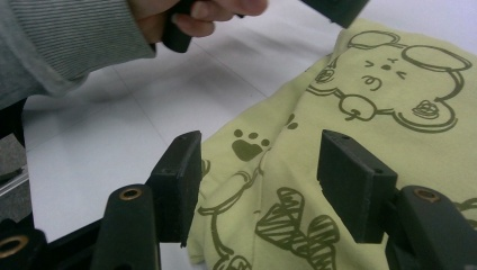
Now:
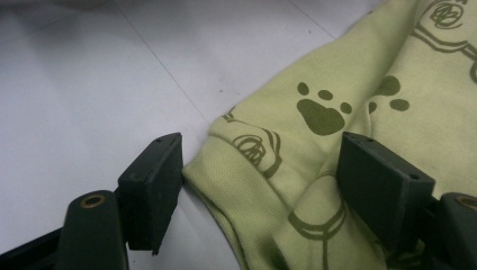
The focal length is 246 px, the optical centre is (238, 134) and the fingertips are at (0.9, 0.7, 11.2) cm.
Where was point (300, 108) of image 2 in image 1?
[234, 146]
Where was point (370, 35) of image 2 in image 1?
[288, 93]
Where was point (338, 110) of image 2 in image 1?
[259, 145]
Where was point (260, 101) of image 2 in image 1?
[208, 144]
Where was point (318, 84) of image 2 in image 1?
[249, 129]
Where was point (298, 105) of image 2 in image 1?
[233, 144]
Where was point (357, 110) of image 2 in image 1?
[272, 143]
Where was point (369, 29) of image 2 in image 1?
[287, 90]
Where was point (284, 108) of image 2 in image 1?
[222, 146]
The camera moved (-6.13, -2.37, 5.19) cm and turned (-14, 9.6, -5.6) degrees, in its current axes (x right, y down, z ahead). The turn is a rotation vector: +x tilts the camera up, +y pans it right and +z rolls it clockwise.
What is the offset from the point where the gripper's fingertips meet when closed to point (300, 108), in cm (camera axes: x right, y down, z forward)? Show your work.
Match in image 1: (234, 146)
Lens distortion: small
With the camera's turn undone = (234, 146) rotated by (14, -9.6, 5.6) degrees = (193, 82)
Disparity in x = 193 − 300 = -107 px
Pixels from centre = 193 − 238 = -45 px
Depth = (focal length × move right − pixels from centre × move ahead) ÷ disparity = (246 × (-6.13) − (-45) × 5.19) ÷ (-107) = (-1507.98 − (-233.55)) ÷ (-107) = -1274.43 ÷ (-107) = 11.9 cm
Right of the camera = (x − centre x) × depth ÷ focal length = (300 − 238) × 11.9 ÷ 246 = 3.0 cm
Down from the camera = (y − centre y) × depth ÷ focal length = (108 − 134) × 11.9 ÷ 246 = -1.3 cm
From the fingertips = (right, down, depth) − fingertips = (3.0, -1.3, 11.9) − (0.9, 0.7, 11.2) = (2.1, -2.0, 0.7) cm
Between the fingers? maybe
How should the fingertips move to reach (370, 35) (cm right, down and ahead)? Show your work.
Match in image 1: (288, 93)
Lens distortion: small
With the camera's turn undone = (288, 93) rotated by (14, -9.6, 5.6) degrees = (255, 32)
Disparity in x = 255 − 370 = -115 px
Pixels from centre = 255 − 238 = 17 px
Depth = (focal length × move right − pixels from centre × move ahead) ÷ disparity = (246 × (-6.13) − 17 × 5.19) ÷ (-115) = (-1507.98 − 88.23) ÷ (-115) = -1596.21 ÷ (-115) = 13.9 cm
Right of the camera ≈ 7.6 cm
Down from the camera ≈ -5.7 cm
From the fingertips = (right, down, depth) − fingertips = (7.6, -5.7, 13.9) − (0.9, 0.7, 11.2) = (6.7, -6.4, 2.7) cm
Between the fingers? no
